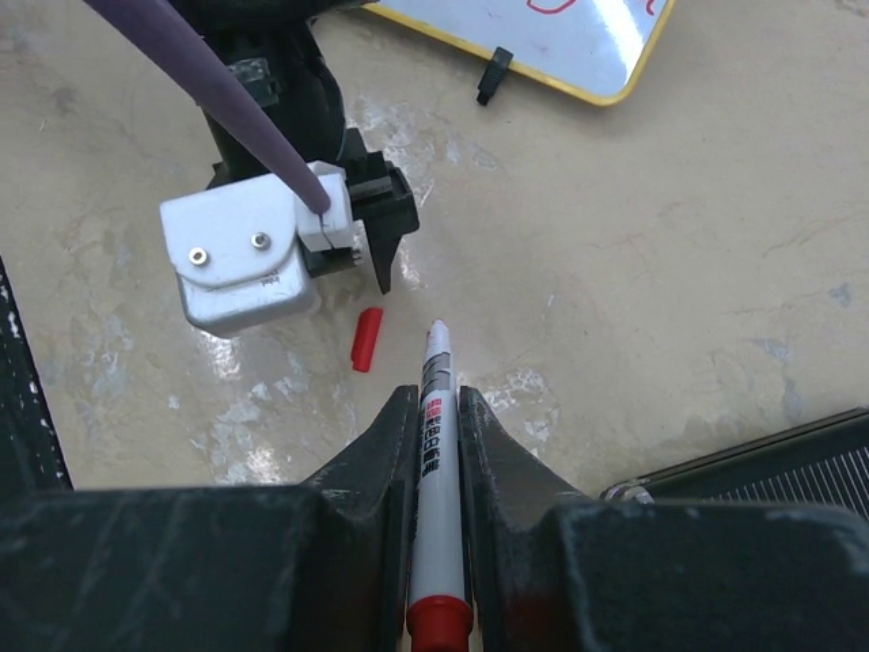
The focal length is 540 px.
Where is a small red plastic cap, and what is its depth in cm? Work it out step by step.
Location: (370, 319)
Edges: (358, 369), (372, 308)
Apparent size = sqrt((372 - 358)^2 + (369 - 308)^2) = 63 px
True size: about 4.0 cm
Depth = focal length * true size / apparent size = 540 * 4.0 / 63 = 34.3 cm
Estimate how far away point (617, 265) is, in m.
0.38
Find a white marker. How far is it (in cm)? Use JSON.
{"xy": [439, 611], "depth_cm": 8.1}
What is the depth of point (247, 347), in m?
0.34
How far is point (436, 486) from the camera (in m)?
0.10
